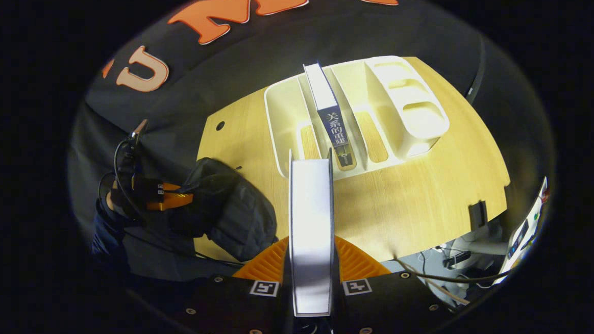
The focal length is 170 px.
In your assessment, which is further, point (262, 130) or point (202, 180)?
point (262, 130)

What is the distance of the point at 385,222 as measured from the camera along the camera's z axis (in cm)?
30.5

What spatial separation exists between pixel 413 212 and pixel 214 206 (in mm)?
524

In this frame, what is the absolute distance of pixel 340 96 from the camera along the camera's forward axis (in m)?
0.368

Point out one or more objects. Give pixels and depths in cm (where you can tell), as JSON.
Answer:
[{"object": "schoolbag", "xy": [234, 214], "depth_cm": 43.3}, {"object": "cream bookshelf", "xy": [356, 112]}, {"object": "white book", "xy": [311, 230], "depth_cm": 11.7}]

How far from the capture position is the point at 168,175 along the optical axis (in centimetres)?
69.1

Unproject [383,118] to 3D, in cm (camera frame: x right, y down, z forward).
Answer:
(20.3, -13.4, 33.4)

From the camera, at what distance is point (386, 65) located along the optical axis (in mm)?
251

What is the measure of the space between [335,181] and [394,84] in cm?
28.7

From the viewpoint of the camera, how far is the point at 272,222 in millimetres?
388

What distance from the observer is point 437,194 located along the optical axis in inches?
10.69

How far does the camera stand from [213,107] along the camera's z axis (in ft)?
2.294

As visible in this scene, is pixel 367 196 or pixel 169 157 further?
pixel 169 157

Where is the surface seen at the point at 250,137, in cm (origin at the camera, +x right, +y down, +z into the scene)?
(-16.9, -11.9, 56.5)

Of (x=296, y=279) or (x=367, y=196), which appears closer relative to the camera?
(x=296, y=279)

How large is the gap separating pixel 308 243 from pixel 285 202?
1.030ft

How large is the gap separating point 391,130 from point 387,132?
0.040 meters

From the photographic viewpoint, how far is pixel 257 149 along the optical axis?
20.89 inches
